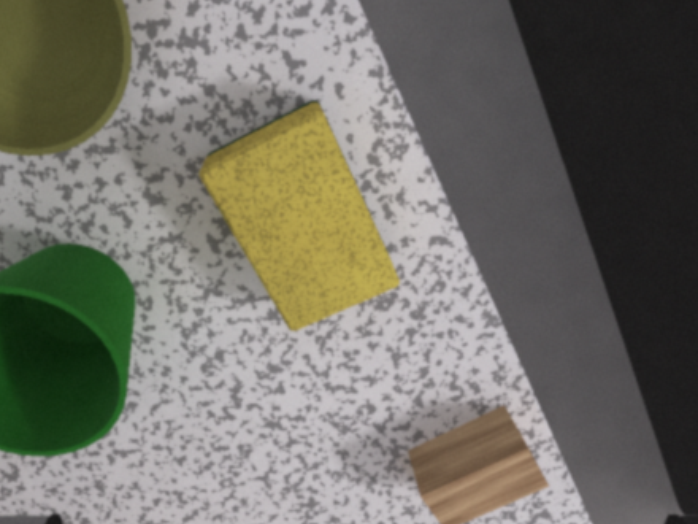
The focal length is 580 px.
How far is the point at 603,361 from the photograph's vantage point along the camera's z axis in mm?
1417

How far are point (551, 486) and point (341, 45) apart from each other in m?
0.31

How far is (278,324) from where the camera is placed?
32.2 cm

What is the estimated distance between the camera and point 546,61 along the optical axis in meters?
1.03

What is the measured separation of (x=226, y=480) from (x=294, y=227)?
196 millimetres

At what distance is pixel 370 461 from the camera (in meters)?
0.37

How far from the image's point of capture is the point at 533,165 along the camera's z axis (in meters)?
1.20

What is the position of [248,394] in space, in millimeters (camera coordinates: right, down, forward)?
(-61, 80, 340)

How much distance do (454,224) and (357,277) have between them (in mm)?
64

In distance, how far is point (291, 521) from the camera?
1.271ft

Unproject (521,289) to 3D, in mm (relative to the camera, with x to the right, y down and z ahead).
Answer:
(378, 64, 1312)

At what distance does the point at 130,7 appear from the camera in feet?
0.82

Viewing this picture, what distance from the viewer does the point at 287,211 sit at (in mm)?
262
